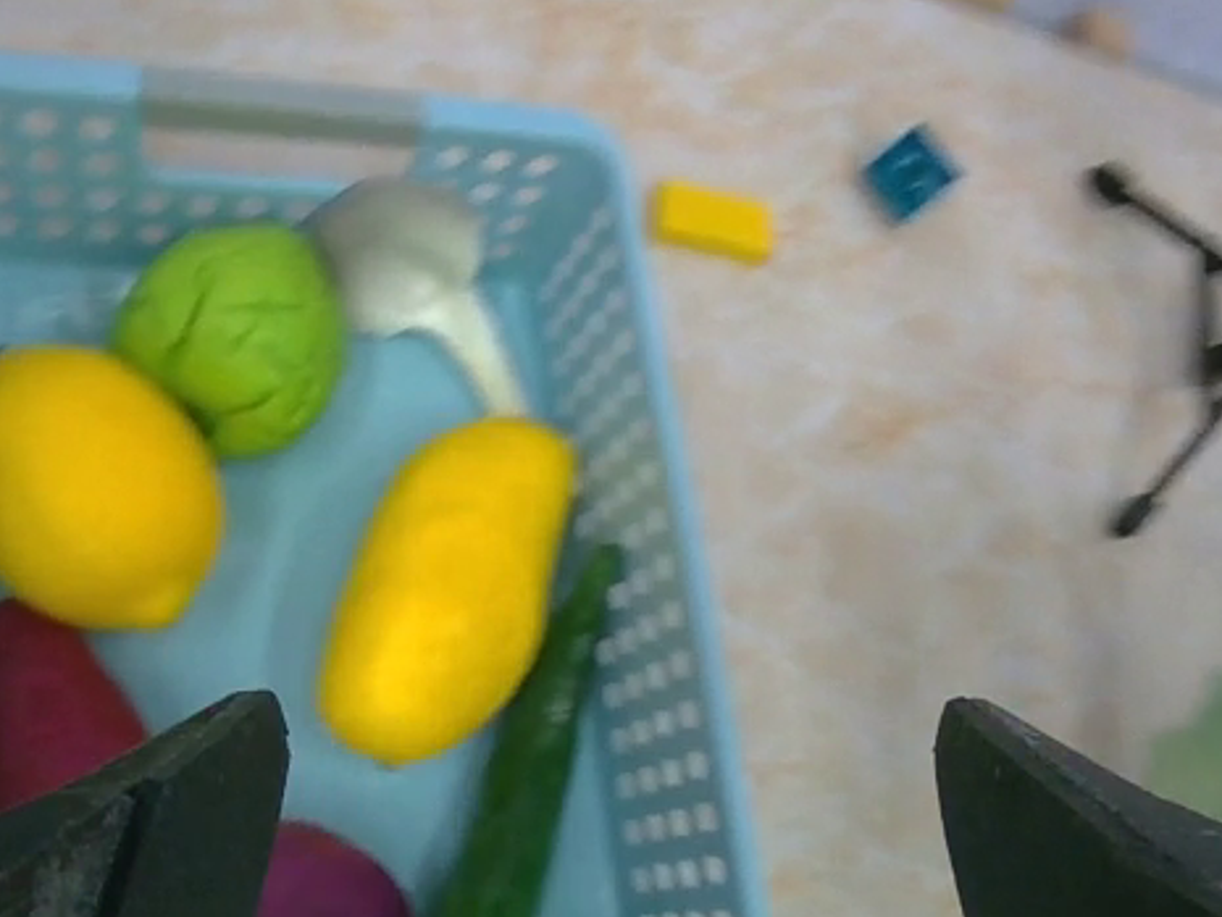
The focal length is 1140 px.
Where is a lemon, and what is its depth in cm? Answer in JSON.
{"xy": [77, 461], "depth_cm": 29.5}
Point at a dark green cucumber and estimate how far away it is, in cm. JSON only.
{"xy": [495, 889], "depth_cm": 34.0}
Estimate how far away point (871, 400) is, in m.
0.48
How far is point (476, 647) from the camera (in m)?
0.33
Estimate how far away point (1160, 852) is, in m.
0.09
